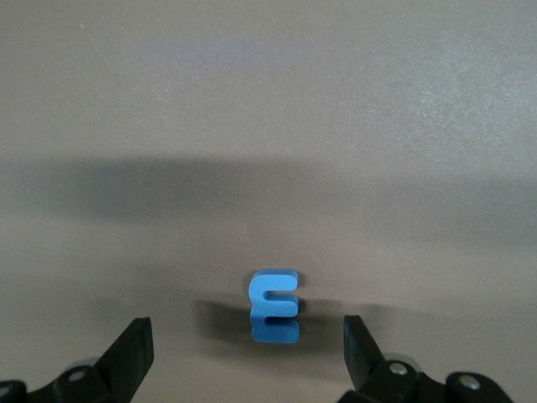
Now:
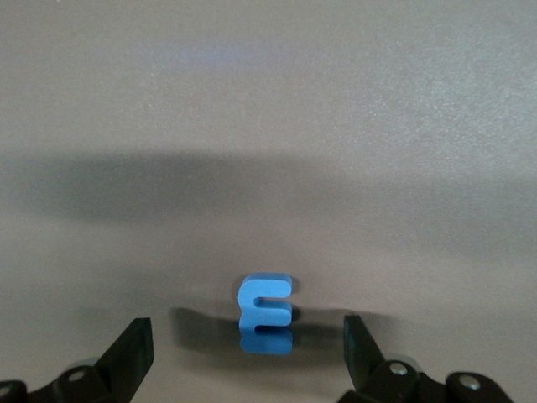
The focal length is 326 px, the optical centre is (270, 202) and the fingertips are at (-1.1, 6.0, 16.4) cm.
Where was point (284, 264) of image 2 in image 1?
[291, 260]
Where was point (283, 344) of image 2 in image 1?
[290, 334]
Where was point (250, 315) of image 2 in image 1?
[260, 307]
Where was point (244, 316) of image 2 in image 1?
[255, 309]
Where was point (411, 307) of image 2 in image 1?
[408, 298]
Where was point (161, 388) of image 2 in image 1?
[178, 376]
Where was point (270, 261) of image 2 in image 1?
[277, 257]
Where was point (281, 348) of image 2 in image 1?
[289, 337]
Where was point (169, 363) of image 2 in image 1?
[184, 352]
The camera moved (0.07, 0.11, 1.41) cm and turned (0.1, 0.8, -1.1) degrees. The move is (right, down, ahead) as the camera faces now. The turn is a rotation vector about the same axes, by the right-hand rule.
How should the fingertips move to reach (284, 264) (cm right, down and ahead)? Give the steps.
Same point in image 1: (291, 260)
Lens distortion: small
Without the rotation = (291, 260) rotated by (-0.1, -0.8, 1.1) degrees = (285, 261)
Shift in y = 261 - 264 = -3 px, too small to triangulate
Estimated depth ≈ 15.0 cm
Right of the camera = (x - centre x) × depth / focal length = (284 - 270) × 15.0 / 326 = 0.6 cm
Down from the camera = (y - centre y) × depth / focal length = (264 - 202) × 15.0 / 326 = 2.9 cm
Offset = (right, down, depth) - fingertips = (0.6, 2.9, 15.0) - (-1.1, 6.0, 16.4) = (1.7, -3.1, -1.4) cm
Between the fingers? no
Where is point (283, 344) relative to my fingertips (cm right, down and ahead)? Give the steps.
Same point in image 1: (290, 334)
Lens distortion: small
Without the rotation = (290, 334) rotated by (-0.1, -0.8, 1.1) degrees = (283, 335)
Shift in y = 335 - 344 = -9 px, too small to triangulate
Estimated depth ≈ 14.8 cm
Right of the camera = (x - centre x) × depth / focal length = (283 - 270) × 14.8 / 326 = 0.6 cm
Down from the camera = (y - centre y) × depth / focal length = (344 - 202) × 14.8 / 326 = 6.4 cm
Offset = (right, down, depth) - fingertips = (0.6, 6.4, 14.8) - (-1.1, 6.0, 16.4) = (1.7, 0.4, -1.6) cm
Between the fingers? yes
